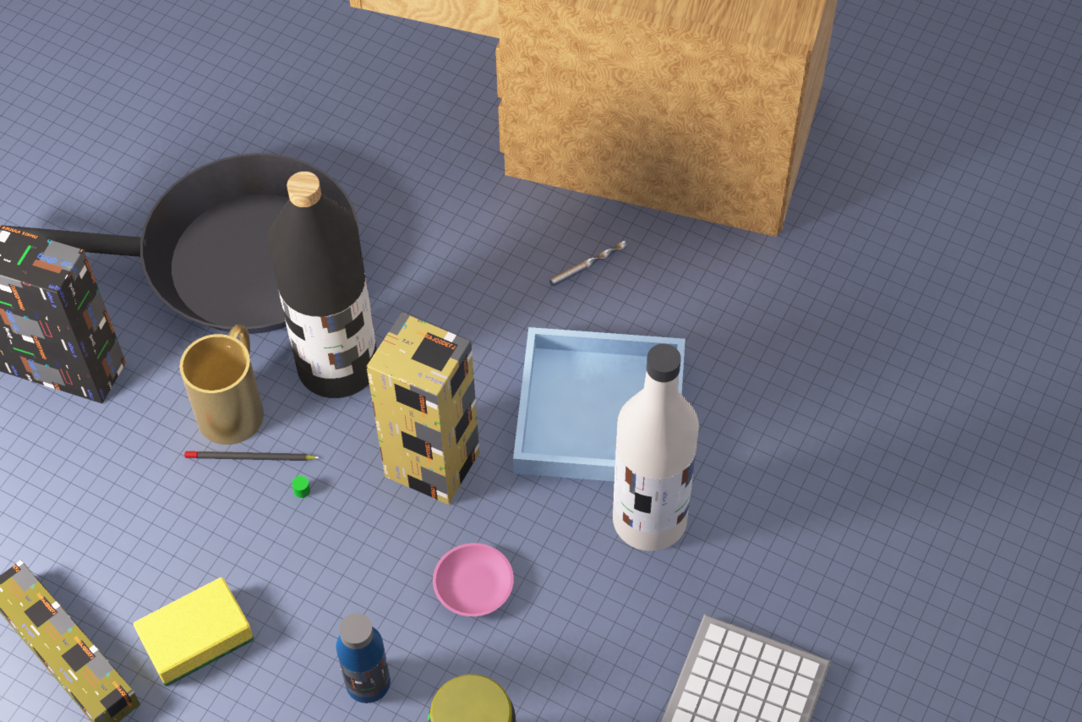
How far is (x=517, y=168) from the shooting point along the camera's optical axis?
2085 millimetres

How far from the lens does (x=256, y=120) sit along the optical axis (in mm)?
2149

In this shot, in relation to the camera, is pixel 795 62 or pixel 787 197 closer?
pixel 795 62

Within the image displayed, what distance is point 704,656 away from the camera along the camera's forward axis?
5.771ft

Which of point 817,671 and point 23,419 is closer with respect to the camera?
point 817,671

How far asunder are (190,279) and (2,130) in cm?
32.8

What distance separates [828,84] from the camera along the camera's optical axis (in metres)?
2.171

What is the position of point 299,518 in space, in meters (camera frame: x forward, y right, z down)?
(1.863, -0.247, 0.161)

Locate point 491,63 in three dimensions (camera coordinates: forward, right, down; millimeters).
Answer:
(2194, -59, -357)

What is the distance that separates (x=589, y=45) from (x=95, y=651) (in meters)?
0.779

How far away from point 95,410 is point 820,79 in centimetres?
89.3

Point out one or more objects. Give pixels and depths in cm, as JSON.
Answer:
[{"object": "bowl", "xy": [472, 579], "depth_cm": 182.0}, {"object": "cap", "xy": [301, 487], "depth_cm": 186.3}]

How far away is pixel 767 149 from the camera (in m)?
1.931

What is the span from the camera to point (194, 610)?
1771mm

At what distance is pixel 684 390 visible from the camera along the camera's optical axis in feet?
6.372

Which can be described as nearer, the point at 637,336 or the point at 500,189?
the point at 637,336

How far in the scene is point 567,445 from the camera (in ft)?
6.243

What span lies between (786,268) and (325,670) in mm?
678
